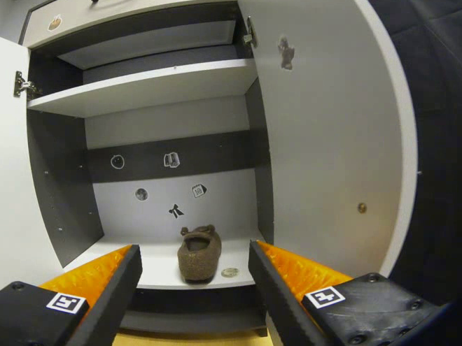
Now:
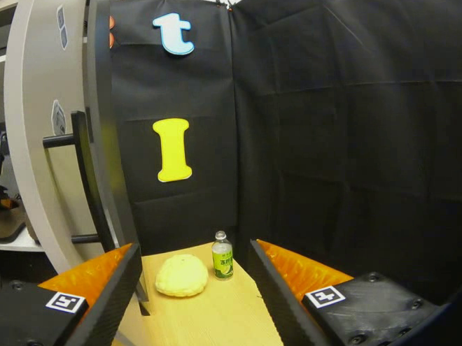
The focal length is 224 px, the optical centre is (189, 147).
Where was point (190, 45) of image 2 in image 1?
hidden
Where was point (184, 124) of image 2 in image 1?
hidden
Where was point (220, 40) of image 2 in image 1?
hidden
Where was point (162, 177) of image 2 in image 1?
hidden
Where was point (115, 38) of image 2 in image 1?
hidden
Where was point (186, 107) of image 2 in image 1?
hidden
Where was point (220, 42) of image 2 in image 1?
hidden
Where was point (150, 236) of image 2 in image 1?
hidden
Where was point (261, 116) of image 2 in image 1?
hidden
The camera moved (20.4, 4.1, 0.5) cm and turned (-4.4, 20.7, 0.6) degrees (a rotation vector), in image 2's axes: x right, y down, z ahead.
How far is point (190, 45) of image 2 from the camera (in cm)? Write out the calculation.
Match in image 1: hidden, so can't triangulate
Depth ≈ 106.2 cm
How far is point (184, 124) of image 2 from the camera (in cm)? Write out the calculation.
Match in image 1: hidden, so can't triangulate
Depth ≈ 109.0 cm
